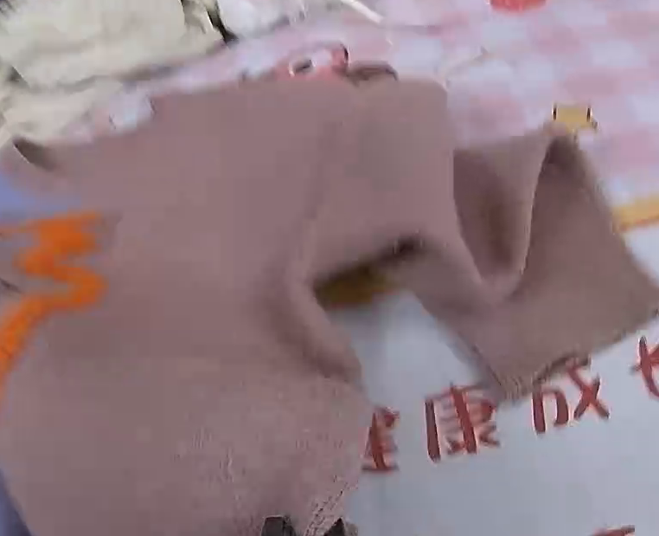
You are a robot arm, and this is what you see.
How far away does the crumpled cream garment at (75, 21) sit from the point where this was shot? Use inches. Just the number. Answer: 18.8
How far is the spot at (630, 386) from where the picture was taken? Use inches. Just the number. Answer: 7.8
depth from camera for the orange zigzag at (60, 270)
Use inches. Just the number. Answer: 8.1
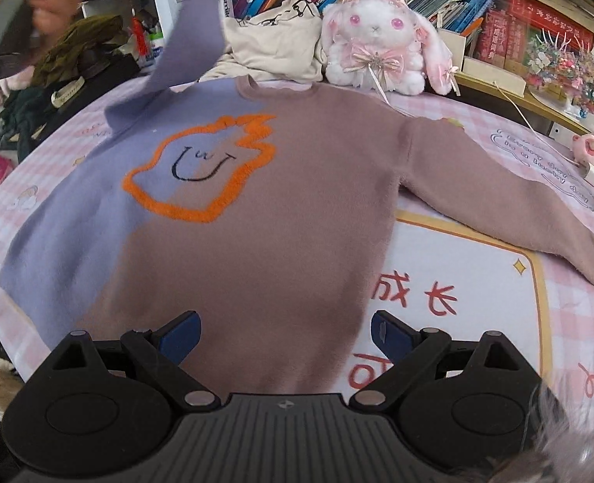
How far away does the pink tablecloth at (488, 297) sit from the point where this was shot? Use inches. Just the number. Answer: 7.0
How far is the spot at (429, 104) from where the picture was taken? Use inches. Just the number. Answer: 14.8
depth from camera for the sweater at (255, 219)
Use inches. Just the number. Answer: 8.7
